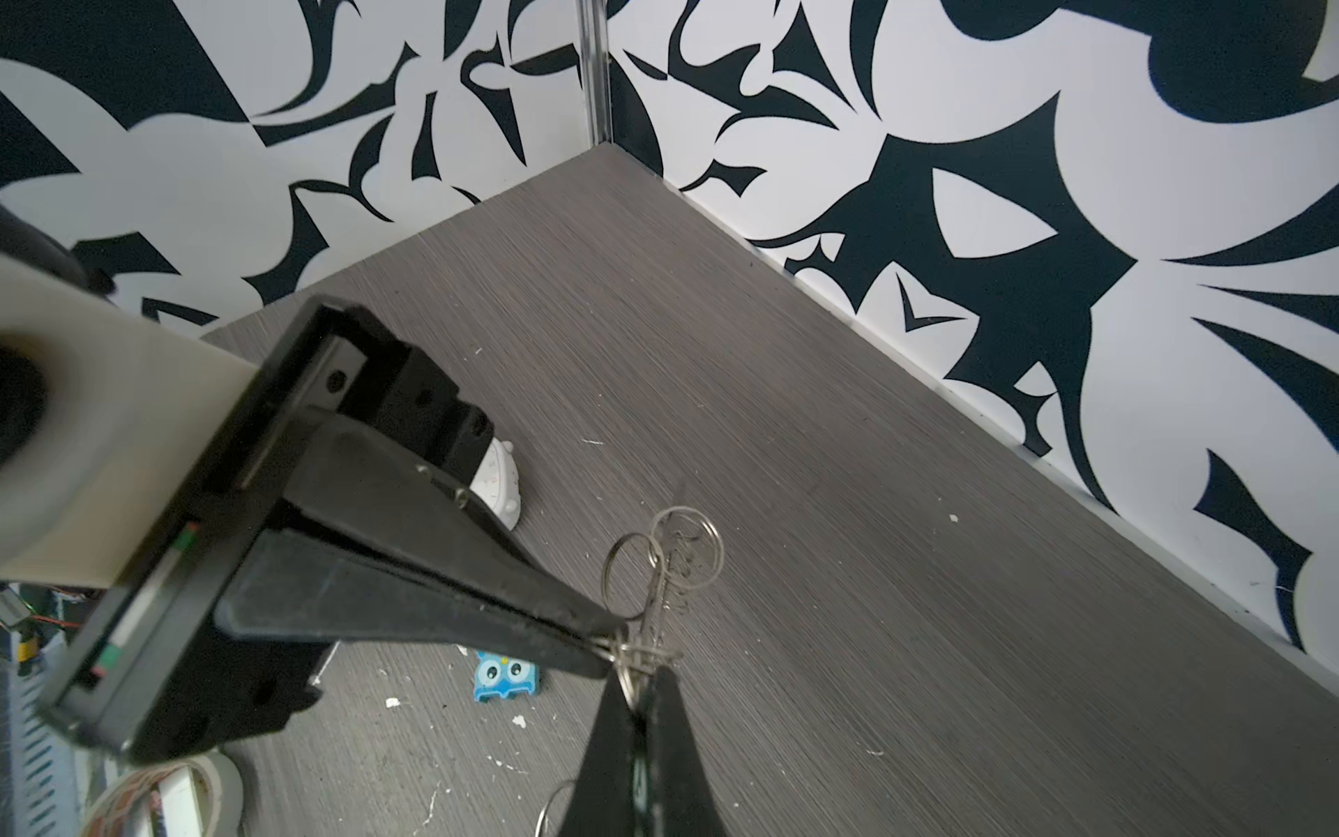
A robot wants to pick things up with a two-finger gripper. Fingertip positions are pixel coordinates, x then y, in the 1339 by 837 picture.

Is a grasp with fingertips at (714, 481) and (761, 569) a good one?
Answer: No

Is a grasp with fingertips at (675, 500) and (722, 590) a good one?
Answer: Yes

